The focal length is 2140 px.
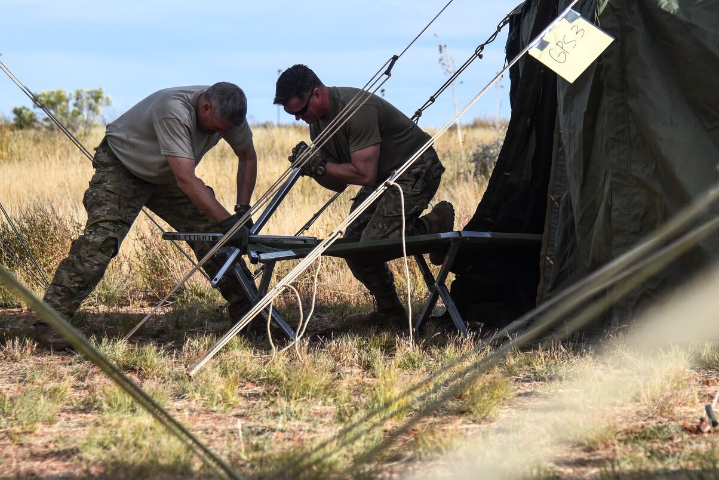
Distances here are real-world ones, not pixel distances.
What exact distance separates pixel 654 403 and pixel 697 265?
1845mm

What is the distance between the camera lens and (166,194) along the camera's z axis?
13.3 meters

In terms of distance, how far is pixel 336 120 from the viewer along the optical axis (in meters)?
12.4

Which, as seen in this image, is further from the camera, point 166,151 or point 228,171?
point 228,171

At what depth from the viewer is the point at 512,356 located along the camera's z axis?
11.0 m

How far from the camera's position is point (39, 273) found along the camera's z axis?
1603cm

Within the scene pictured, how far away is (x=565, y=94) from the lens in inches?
452

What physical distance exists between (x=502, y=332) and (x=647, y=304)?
3.89ft

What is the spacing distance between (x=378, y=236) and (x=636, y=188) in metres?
2.18

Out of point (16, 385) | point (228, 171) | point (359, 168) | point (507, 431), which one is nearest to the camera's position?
point (507, 431)

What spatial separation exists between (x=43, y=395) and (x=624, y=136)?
10.7 feet

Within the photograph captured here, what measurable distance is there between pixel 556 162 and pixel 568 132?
611 mm

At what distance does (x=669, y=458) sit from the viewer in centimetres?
743

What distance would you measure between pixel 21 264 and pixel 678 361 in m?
7.51

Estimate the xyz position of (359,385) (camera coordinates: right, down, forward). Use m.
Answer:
(0.00, 0.69, 10.11)

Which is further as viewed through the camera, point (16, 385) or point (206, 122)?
point (206, 122)

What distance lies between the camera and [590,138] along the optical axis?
11145 millimetres

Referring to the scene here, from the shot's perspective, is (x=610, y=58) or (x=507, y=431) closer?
(x=507, y=431)

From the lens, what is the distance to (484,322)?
42.9ft

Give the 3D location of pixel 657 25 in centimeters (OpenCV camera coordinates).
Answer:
(151, -108, 1075)

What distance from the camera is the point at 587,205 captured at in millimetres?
11280

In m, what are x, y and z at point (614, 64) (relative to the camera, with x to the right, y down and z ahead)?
(1.30, -0.89, 10.83)

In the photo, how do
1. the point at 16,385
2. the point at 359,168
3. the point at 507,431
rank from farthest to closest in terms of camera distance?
1. the point at 359,168
2. the point at 16,385
3. the point at 507,431
